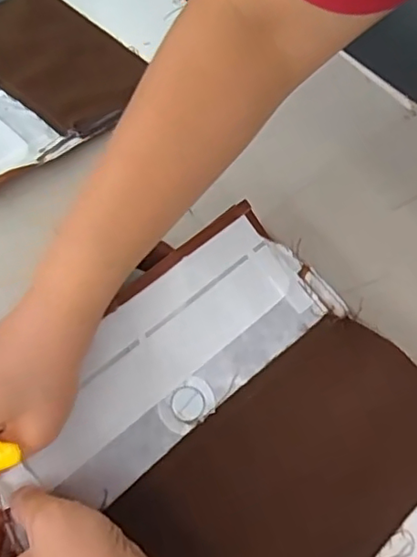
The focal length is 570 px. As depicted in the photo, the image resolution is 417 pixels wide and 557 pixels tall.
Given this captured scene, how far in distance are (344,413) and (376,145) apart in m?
0.235

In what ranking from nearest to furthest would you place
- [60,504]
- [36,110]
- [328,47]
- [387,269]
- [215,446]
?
[60,504] < [328,47] < [215,446] < [387,269] < [36,110]

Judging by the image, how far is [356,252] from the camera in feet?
1.522

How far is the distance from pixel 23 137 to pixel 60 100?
5.4cm

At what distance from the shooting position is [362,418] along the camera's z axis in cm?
38.4

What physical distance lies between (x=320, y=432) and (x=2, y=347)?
0.671ft

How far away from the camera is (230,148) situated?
32.7cm

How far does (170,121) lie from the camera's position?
29.4 centimetres

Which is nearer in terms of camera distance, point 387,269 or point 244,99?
point 244,99

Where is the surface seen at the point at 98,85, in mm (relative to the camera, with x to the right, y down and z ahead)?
(-104, -183, 520)

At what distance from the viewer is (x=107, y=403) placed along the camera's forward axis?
35.9cm

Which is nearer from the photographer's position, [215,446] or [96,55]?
[215,446]

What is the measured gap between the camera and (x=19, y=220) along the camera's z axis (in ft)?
1.519

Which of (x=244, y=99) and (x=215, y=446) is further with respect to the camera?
(x=215, y=446)

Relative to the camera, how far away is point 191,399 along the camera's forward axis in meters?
0.375

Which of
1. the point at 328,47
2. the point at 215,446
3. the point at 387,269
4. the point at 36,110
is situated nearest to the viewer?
the point at 328,47

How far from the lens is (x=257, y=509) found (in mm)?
360

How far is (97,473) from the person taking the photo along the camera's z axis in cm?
34.4

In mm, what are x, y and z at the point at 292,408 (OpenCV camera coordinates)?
(53, 80, 383)

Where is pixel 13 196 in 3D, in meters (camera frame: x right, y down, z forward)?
(-0.163, -0.069, 0.469)

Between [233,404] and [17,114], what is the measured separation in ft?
1.065

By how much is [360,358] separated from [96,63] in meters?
0.363

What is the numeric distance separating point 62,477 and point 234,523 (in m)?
0.103
